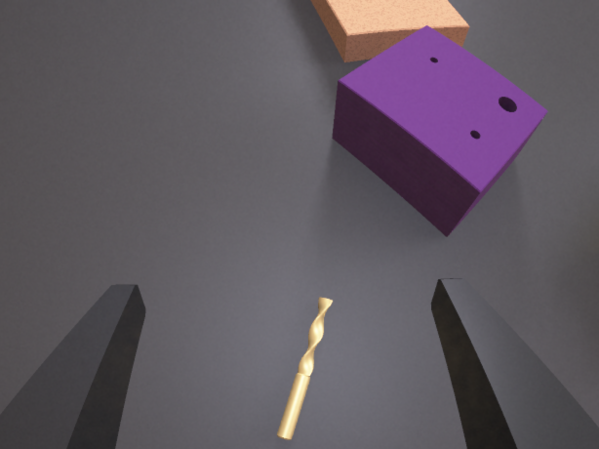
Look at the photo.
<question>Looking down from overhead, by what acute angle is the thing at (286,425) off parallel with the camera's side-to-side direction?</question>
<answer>around 74°</answer>
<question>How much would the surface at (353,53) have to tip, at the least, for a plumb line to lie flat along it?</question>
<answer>around 0°</answer>
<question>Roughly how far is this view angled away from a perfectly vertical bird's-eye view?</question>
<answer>around 26°</answer>
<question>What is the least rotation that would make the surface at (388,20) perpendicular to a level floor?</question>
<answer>around 90°</answer>
